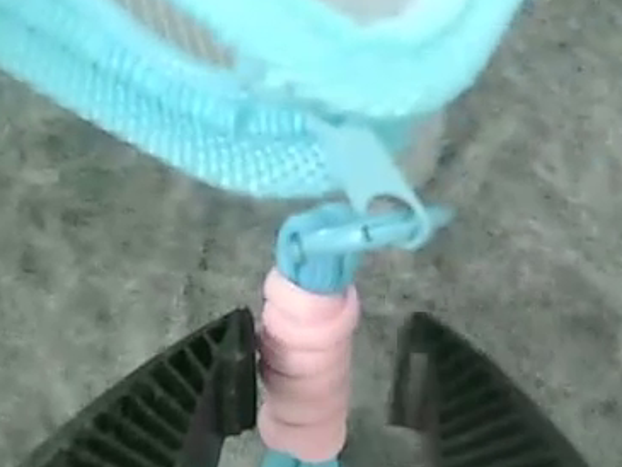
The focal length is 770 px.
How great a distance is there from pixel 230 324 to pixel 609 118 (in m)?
0.103

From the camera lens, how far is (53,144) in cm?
16.9

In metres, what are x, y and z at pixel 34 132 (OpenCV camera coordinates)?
(-0.061, -0.022, 0.169)

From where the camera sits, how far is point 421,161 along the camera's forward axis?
6.77 inches

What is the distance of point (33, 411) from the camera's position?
0.545 feet

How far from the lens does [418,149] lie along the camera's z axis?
17.2 centimetres

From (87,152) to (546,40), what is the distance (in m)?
0.106

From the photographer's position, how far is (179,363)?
11.8 centimetres

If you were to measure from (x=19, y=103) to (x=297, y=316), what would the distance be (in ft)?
0.295

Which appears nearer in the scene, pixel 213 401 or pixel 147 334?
pixel 213 401

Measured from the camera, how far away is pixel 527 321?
17.2 centimetres

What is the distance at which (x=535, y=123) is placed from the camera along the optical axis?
17.5 cm

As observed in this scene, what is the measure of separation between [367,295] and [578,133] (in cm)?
6.0

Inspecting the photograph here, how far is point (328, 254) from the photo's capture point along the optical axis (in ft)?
0.374

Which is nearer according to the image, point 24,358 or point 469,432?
point 469,432

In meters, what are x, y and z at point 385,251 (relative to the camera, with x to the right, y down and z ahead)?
(0.017, 0.004, 0.171)
